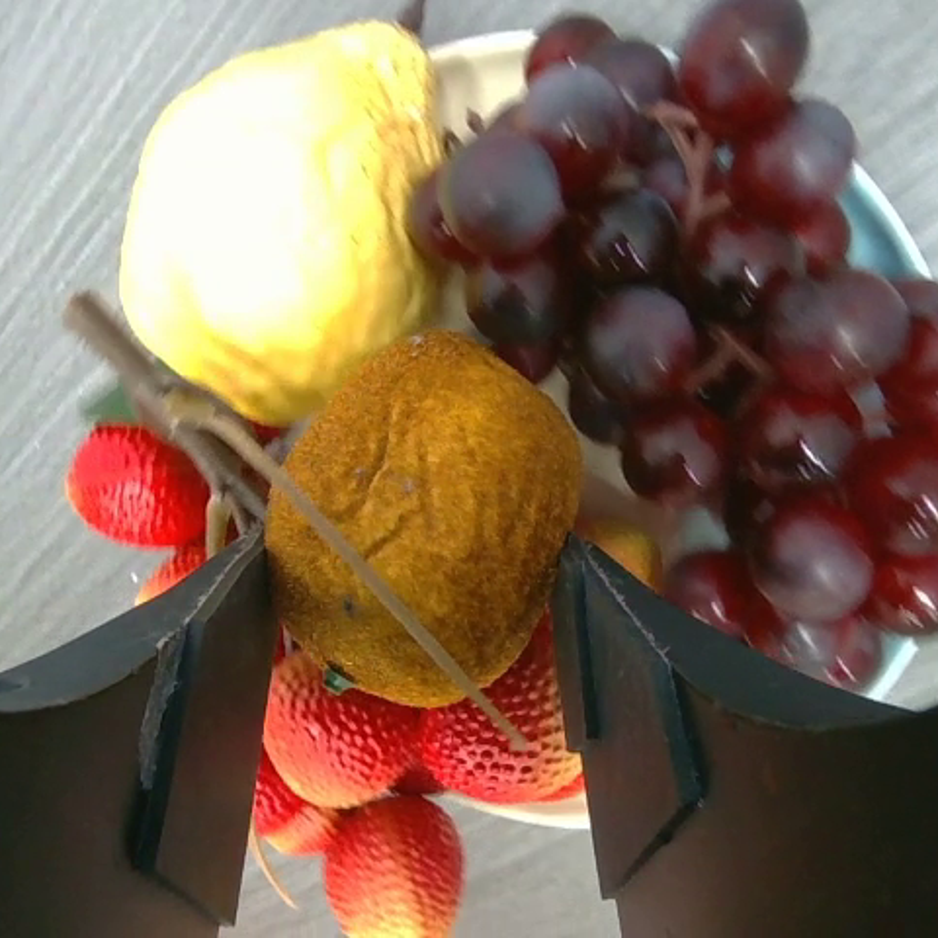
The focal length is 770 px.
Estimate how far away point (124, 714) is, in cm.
7.2
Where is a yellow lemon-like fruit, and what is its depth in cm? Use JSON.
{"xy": [272, 268], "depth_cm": 14.5}
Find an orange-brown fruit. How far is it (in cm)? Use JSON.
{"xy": [442, 464], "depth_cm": 12.7}
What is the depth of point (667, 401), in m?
0.136
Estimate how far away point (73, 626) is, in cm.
30.4
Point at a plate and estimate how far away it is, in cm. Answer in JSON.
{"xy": [481, 67], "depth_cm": 18.4}
